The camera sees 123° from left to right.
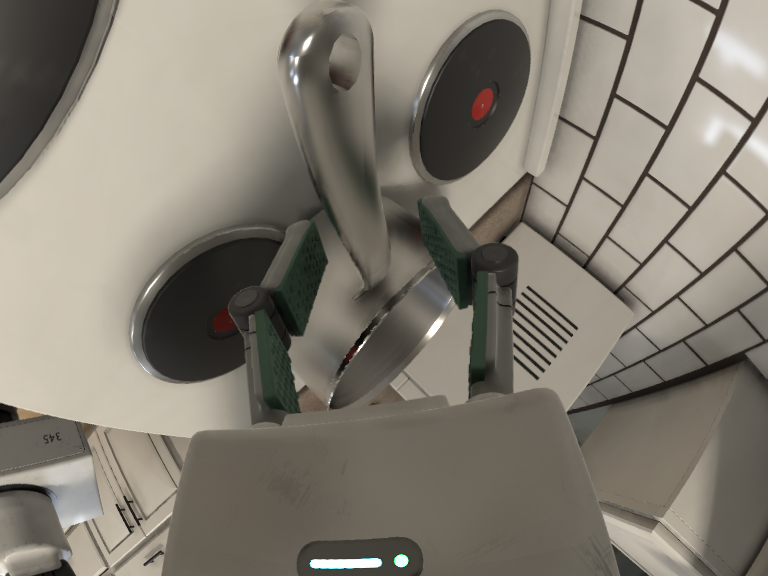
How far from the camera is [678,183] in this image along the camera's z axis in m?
0.327

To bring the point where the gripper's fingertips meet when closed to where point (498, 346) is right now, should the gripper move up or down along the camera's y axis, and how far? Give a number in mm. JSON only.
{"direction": "down", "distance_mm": 36}

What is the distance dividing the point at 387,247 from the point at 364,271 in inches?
0.61

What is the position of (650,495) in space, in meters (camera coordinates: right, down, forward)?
(0.418, 0.326, 0.385)

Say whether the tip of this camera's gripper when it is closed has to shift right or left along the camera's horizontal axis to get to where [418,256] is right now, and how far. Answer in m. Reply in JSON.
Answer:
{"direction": "right", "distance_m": 0.028}

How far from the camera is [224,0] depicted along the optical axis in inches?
4.46

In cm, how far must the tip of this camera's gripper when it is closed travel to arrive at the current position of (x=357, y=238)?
1.9

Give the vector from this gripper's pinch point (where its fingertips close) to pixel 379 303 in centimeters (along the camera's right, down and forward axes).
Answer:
(0.3, 3.0, 5.9)

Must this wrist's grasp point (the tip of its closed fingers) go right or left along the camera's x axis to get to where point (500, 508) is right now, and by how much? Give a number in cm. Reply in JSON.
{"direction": "right", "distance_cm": 2.3}

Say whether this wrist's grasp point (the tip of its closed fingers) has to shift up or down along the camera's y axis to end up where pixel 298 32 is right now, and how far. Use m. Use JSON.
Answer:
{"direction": "up", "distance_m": 0.028}

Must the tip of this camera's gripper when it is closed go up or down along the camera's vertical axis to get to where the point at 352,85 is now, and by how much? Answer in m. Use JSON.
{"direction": "up", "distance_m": 0.026}

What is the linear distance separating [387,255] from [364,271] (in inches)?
0.54

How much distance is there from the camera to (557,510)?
0.042 meters

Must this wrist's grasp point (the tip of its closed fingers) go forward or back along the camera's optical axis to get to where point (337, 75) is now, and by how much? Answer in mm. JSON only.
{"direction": "back", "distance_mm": 82}

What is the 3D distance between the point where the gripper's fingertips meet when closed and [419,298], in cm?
22.4

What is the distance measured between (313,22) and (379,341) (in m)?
0.343

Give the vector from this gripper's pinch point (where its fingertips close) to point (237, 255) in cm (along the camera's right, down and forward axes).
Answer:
(-9.0, -0.1, 6.4)

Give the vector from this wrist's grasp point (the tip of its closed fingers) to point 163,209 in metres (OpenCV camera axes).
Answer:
(-0.114, -0.023, 0.010)

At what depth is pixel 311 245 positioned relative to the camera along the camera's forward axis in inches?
5.98

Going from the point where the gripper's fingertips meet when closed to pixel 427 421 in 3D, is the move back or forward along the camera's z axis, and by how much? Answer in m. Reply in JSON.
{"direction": "back", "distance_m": 0.098}
